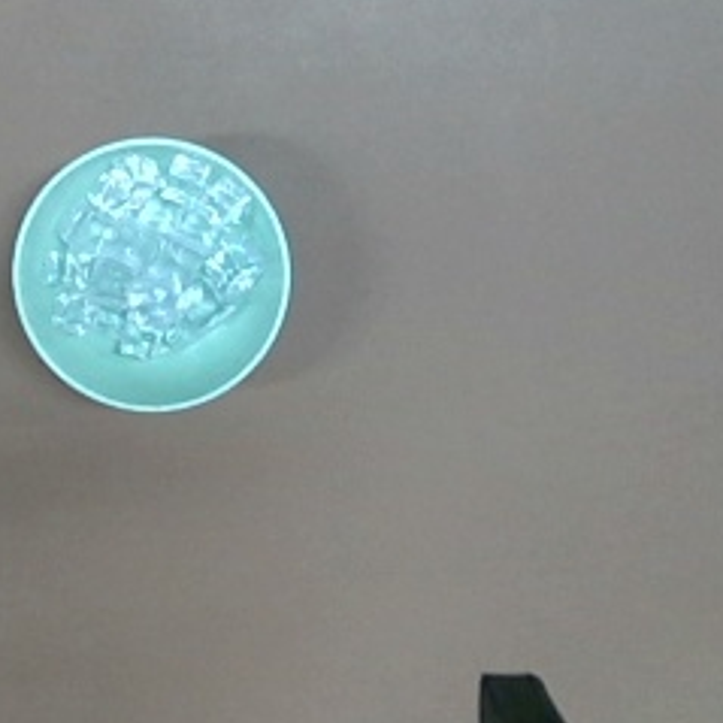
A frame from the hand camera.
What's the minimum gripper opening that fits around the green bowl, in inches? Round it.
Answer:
Measured across, the green bowl comes to 5 inches.
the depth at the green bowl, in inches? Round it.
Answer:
The camera depth at the green bowl is 23 inches.
